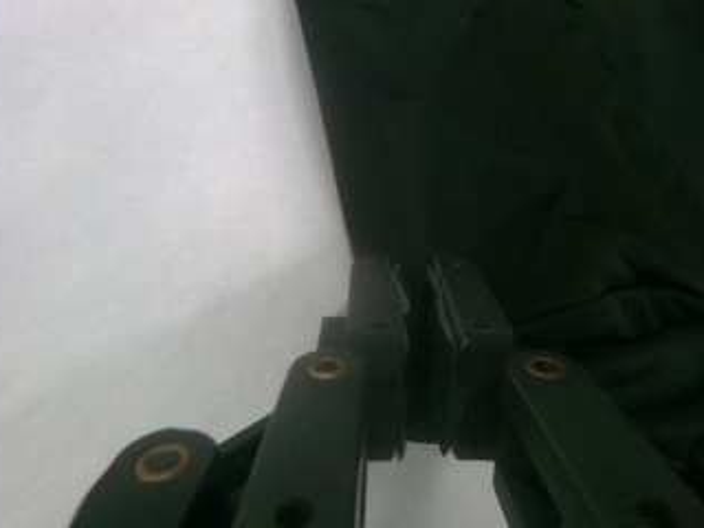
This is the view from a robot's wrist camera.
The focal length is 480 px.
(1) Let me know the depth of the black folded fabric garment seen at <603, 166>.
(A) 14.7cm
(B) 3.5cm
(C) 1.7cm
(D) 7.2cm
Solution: A
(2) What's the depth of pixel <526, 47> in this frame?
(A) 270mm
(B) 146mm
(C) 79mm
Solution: B
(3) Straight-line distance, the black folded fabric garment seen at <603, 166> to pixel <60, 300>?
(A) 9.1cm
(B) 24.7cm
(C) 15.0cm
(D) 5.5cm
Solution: C
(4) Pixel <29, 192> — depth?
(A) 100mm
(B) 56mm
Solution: A
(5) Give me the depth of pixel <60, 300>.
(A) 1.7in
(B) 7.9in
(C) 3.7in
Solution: C
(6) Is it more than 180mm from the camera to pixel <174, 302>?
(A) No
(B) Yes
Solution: A
